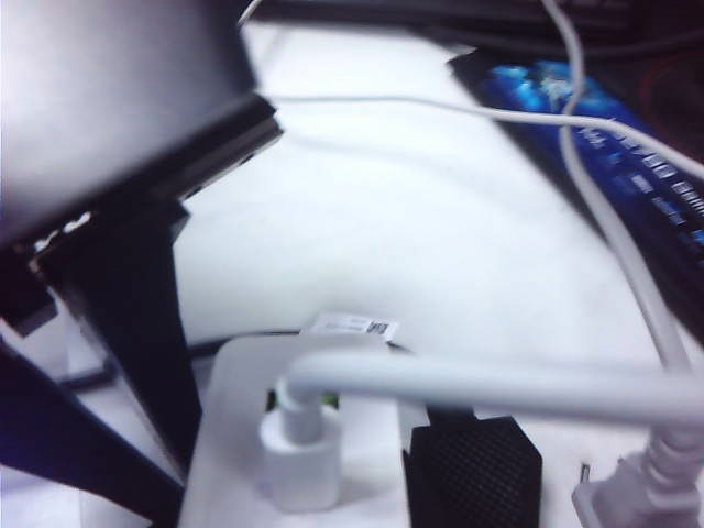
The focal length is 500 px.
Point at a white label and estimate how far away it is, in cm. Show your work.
Position in the image: (328, 323)
Edge pixels: (315, 322), (396, 330)
Size in pixels = √((396 − 315)² + (330 − 322)²) = 81 px
Real size ≈ 3.4 cm
Distance = focal length × real size ÷ size in pixels = 500 × 3.4 ÷ 81 = 21.0 cm
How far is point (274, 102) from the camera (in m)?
0.302
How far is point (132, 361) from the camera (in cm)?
11.4
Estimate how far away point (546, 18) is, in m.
0.300
